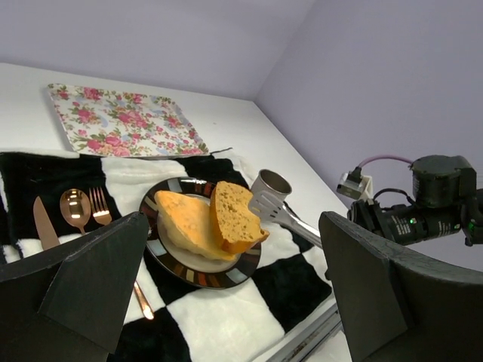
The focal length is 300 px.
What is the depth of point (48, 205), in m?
0.398
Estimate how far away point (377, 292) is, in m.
0.089
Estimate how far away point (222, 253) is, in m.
0.461
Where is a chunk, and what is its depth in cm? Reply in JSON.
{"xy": [232, 215], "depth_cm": 46.7}
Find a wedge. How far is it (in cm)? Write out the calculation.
Pixel: (183, 219)
Endpoints: (168, 238), (210, 219)
Apparent size = √((210 − 168)² + (238 − 219)²) = 46 px
Real size ≈ 7.0 cm
Depth = focal length × real size / apparent size = 300 × 7.0 / 46 = 45.7 cm
